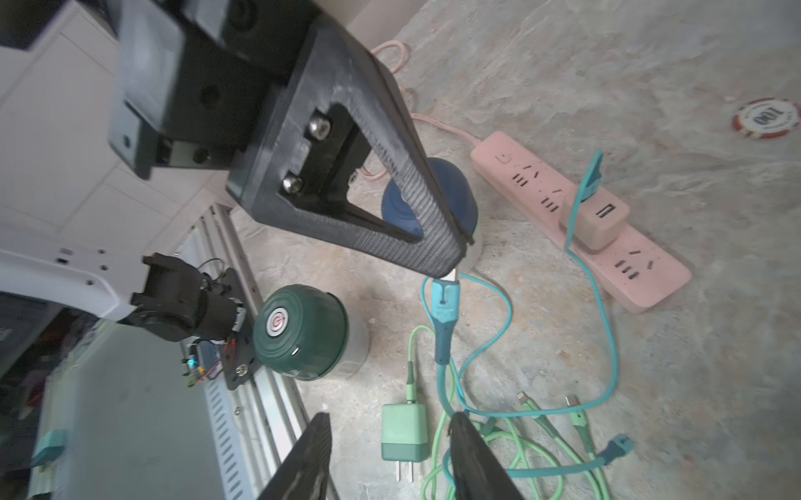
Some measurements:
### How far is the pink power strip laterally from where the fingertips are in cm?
Right: 20.3 cm

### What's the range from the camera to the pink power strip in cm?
23.1 cm

